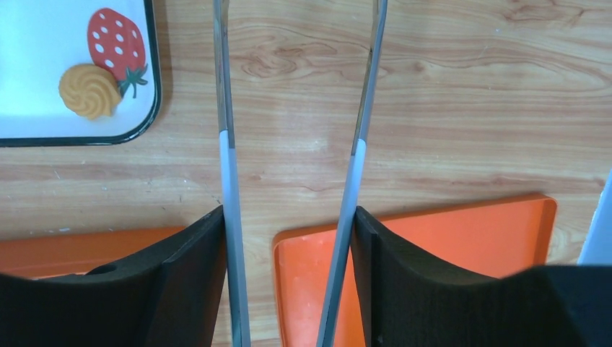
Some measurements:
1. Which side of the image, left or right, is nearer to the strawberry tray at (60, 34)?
left
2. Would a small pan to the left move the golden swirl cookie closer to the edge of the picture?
no
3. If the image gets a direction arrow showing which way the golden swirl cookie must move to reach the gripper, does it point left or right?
right
